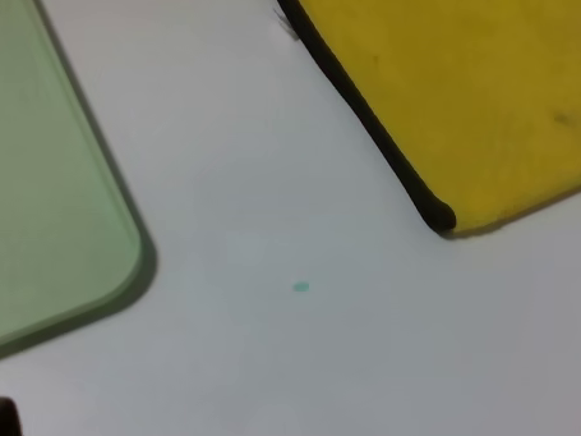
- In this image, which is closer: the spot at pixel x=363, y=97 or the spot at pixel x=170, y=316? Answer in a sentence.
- Of the two, the spot at pixel x=363, y=97 and the spot at pixel x=170, y=316, the one nearest the camera is the spot at pixel x=170, y=316.
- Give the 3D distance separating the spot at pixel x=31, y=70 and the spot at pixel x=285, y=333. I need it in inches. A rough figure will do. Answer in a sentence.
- The Euclidean distance from the spot at pixel x=31, y=70 to the spot at pixel x=285, y=333 measures 9 inches.
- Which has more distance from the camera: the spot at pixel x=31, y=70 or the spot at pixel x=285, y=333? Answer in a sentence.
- Ranking the spot at pixel x=285, y=333 and the spot at pixel x=31, y=70 by depth, the farther comes out as the spot at pixel x=31, y=70.
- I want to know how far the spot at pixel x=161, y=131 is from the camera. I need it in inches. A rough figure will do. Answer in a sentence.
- The spot at pixel x=161, y=131 has a depth from the camera of 18 inches.
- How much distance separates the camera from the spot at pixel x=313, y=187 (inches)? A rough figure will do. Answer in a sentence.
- The spot at pixel x=313, y=187 appears at a camera distance of 17 inches.
